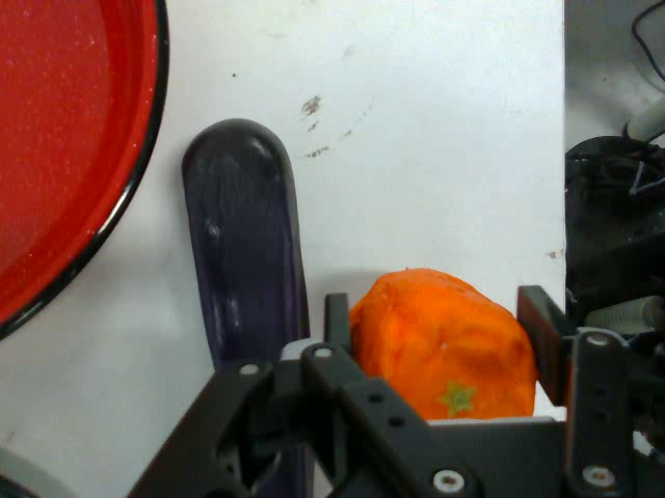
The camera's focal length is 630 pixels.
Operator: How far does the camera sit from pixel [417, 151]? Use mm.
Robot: Approx. 240 millimeters.
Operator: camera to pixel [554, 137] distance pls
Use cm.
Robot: Approx. 24.6 centimeters.
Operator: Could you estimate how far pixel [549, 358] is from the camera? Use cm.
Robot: Approx. 16.1 centimeters.
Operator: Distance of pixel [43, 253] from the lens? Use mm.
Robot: Approx. 214 millimeters.
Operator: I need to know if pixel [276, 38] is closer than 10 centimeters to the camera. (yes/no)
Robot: No.
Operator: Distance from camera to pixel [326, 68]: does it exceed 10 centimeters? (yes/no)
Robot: Yes.
